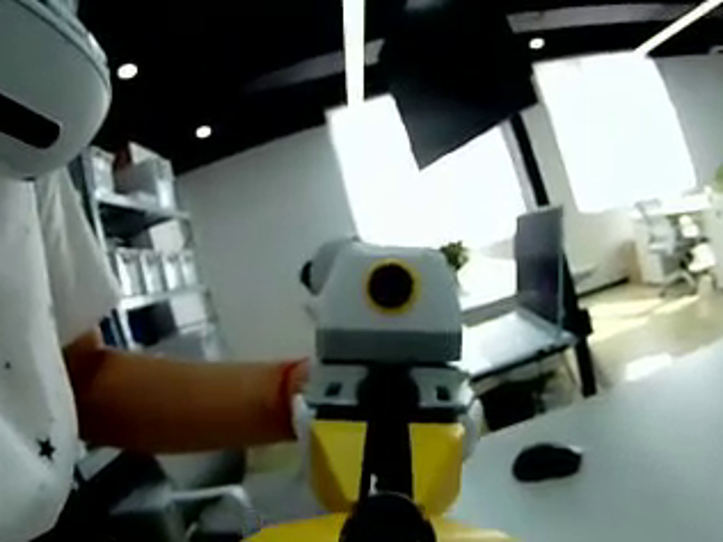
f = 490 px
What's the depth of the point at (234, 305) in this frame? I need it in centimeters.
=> ~454 cm
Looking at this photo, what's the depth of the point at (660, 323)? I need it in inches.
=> ~127 in
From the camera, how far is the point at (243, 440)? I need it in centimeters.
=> ~37 cm
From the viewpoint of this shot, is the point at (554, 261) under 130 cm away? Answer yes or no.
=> yes
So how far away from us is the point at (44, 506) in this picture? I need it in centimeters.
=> ~18 cm
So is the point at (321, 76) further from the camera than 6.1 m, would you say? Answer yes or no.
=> no
